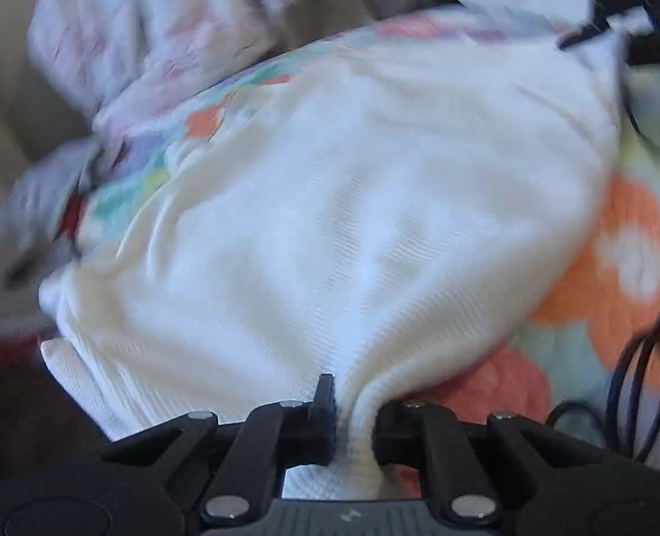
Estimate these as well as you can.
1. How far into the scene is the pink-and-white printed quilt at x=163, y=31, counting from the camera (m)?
0.645m from the camera.
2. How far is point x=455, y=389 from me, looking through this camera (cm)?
The depth is 16.7cm.
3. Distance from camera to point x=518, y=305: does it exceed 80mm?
Yep
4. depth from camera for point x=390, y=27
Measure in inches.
It's about 26.1in away.
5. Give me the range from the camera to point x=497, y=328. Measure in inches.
Around 6.0in.
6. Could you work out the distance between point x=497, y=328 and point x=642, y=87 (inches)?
About 14.8in.
